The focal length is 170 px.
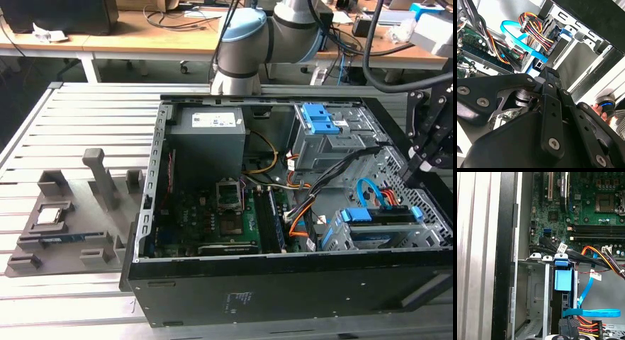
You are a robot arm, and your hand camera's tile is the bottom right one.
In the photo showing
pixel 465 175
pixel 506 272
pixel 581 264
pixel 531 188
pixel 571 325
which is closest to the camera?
pixel 571 325

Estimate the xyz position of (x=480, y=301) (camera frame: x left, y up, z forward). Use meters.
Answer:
(0.139, -0.105, 0.403)

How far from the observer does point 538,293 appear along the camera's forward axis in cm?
37.7

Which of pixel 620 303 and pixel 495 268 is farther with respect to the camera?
pixel 620 303

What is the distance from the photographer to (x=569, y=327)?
0.473ft

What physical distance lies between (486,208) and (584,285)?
290mm

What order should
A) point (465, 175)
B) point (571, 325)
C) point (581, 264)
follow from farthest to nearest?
point (465, 175) > point (581, 264) > point (571, 325)

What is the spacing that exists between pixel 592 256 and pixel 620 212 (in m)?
0.111

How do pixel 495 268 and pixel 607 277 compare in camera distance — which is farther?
pixel 607 277

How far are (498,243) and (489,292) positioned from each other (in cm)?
21.5

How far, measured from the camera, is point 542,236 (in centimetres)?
37.3

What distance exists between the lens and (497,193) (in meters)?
0.425

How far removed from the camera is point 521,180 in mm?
232

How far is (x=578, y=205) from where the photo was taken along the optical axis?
36.9cm

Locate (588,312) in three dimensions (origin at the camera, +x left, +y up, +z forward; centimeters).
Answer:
(-6.0, -7.1, 20.8)

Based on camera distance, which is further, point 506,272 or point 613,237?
point 613,237

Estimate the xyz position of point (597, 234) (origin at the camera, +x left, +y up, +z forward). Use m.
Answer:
(-0.118, 0.044, 0.346)

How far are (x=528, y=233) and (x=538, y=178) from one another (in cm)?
12.8

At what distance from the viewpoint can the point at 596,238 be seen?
33.1 centimetres

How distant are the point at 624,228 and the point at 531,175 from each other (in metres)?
0.230

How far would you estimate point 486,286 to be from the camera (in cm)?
40.4

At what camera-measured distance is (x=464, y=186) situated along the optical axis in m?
0.443

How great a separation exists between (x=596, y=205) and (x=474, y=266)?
0.308 meters
